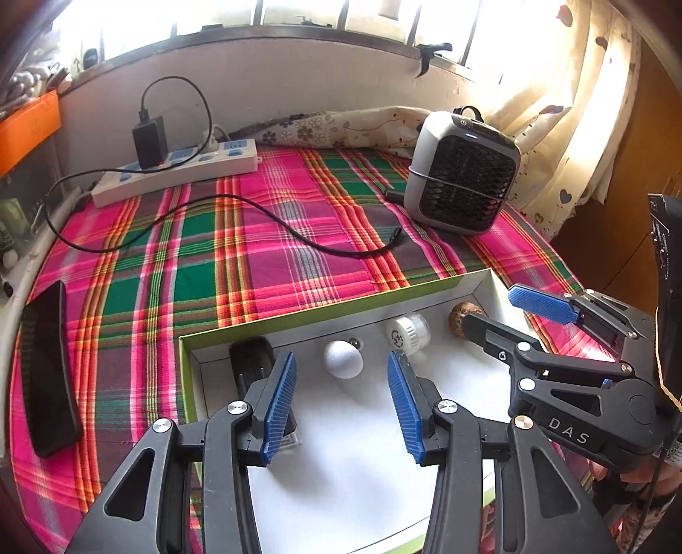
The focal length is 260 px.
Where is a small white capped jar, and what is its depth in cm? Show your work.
Position in the image: (407, 334)
Endpoints: (399, 317), (418, 351)
Span in the image = √((418 - 399)² + (351 - 317)²) = 39 px
Actual span ≈ 2.5 cm
Depth = focal length × actual span / span in the image = 260 × 2.5 / 39 = 16.7 cm
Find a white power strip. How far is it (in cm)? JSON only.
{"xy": [174, 172], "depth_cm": 26.4}
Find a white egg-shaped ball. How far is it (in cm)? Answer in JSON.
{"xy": [342, 359], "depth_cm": 14.7}
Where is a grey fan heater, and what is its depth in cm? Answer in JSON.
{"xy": [462, 174], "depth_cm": 22.8}
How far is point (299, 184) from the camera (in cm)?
30.5
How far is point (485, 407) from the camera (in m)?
0.16
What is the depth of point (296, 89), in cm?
34.0
